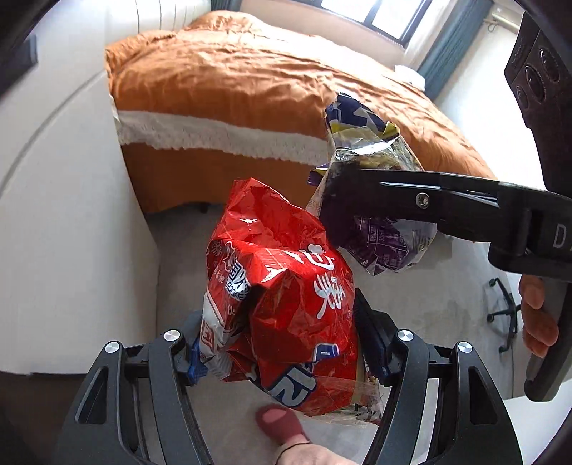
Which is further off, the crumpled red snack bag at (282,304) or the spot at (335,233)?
The spot at (335,233)
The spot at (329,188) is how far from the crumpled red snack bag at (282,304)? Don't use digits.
Five centimetres
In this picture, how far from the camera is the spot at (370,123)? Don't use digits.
Nine centimetres
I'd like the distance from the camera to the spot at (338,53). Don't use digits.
One hundred two centimetres
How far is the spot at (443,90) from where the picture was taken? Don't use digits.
One hundred forty-three centimetres
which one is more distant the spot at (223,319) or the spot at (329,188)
The spot at (329,188)
